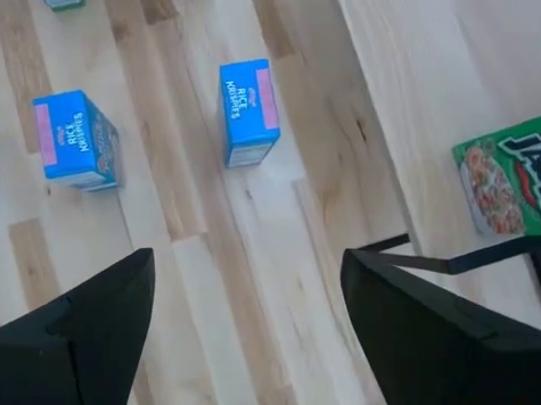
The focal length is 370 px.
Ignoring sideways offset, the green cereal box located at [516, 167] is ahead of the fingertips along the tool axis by 13.3 cm.
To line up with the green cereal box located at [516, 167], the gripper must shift right.
